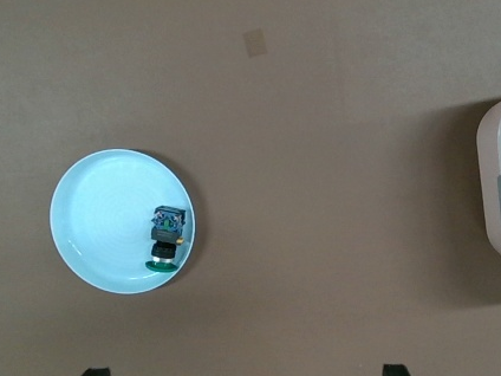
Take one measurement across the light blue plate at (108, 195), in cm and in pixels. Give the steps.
Actual size ≈ 18.2 cm
Edge pixels: (91, 284), (153, 159)
Size in pixels = √((153 − 91)² + (284 − 159)²) = 140 px
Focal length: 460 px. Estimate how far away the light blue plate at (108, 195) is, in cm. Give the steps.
Distance from the camera = focal length × actual size / size in pixels = 460 × 18.2 / 140 = 59.8 cm
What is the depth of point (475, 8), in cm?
52.8
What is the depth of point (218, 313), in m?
0.602
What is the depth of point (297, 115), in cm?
55.7
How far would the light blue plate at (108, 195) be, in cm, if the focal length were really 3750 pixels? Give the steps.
Distance from the camera = focal length × actual size / size in pixels = 3750 × 18.2 / 140 = 487.5 cm
